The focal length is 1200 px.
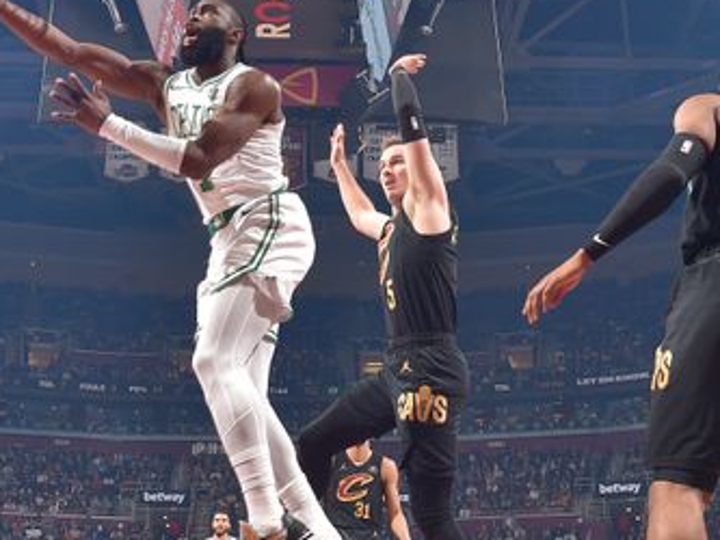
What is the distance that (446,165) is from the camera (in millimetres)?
19174

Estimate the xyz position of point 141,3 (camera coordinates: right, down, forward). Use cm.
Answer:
(-234, -286, 1265)

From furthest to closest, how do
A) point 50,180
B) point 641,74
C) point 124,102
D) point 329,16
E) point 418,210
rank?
point 50,180
point 641,74
point 124,102
point 329,16
point 418,210

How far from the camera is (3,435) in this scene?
33.8 m

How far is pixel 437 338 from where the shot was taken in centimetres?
645

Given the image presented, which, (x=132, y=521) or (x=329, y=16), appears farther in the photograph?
(x=132, y=521)

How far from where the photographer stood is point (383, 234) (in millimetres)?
6873

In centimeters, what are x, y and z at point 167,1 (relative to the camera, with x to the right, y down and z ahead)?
(-214, -299, 1312)

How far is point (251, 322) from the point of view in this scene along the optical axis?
5076mm

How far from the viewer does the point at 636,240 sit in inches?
1472

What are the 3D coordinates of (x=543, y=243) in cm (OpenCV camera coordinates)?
(572, -87, 3788)

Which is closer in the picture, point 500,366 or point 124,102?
point 124,102

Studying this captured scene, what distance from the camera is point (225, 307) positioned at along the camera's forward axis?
499 centimetres

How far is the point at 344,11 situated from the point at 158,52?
2.75 m

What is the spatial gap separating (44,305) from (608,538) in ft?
59.3

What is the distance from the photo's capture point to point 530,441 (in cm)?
3495

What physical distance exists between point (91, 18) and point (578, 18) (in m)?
12.9

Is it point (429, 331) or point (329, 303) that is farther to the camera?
point (329, 303)

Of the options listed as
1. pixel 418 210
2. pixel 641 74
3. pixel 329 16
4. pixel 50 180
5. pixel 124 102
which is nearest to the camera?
pixel 418 210

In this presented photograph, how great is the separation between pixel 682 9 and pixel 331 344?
1532cm

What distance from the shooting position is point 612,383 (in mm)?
34548

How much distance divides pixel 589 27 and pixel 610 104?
2.54 m

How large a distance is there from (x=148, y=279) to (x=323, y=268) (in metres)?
5.58
